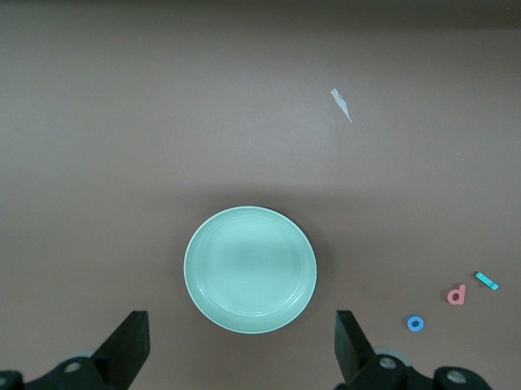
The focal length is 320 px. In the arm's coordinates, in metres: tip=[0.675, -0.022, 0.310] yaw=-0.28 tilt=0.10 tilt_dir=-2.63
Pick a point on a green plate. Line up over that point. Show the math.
Green plate: at (251, 267)
Going straight down, the gripper lands at: (269, 209)
Error right in the image ≈ -0.031 m
Error up in the image ≈ -0.095 m
Image right, in the arm's axes = (cos(yaw), sin(yaw)) = (cos(-0.28), sin(-0.28)) = (0.961, -0.276)
Image up, in the arm's axes = (-sin(yaw), cos(yaw)) = (0.276, 0.961)
Move = error right × image right + error up × image up = -0.031 × (0.961, -0.276) + (-0.095) × (0.276, 0.961) = (-0.056, -0.083) m
Goal = tip + move = (0.675, -0.022) + (-0.056, -0.083) = (0.619, -0.105) m
Length of the move = √((-0.056)² + (-0.083)²) = 0.100 m
Lined up already (within 0.02 m)? 0.100 ≥ 0.02, so no
